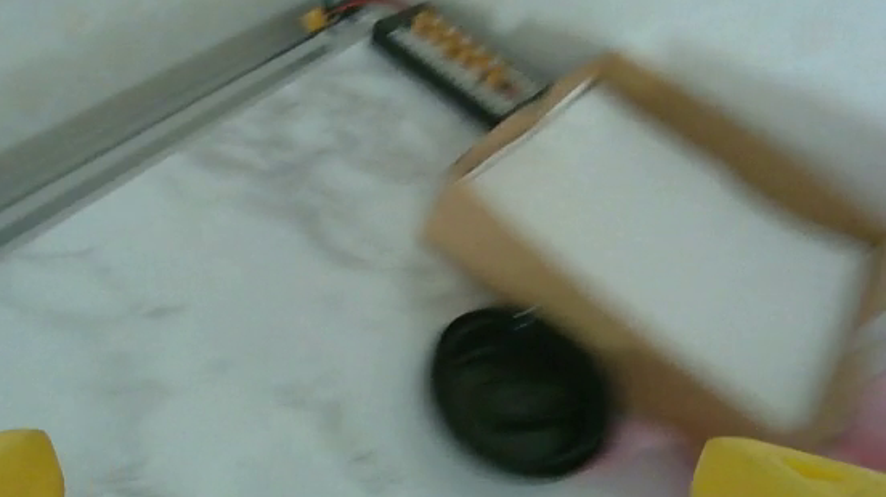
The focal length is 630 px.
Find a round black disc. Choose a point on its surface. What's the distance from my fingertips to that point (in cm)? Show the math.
Where the fingertips would meet: at (376, 468), depth ≈ 9.5 cm
Round black disc: at (520, 393), depth ≈ 29.5 cm
Ahead = object depth - fingertip depth = 29.5 - 9.5 = 20.0 cm
Right of the fingertips ≈ 7.0 cm
Down from the fingertips ≈ 2.7 cm
Total distance = sqrt(ahead^2 + right^2 + down^2) = sqrt(20.0^2 + 7.0^2 + 2.7^2) = 21.4 cm
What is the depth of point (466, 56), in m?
0.464
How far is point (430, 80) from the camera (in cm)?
45.3
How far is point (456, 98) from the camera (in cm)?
44.6
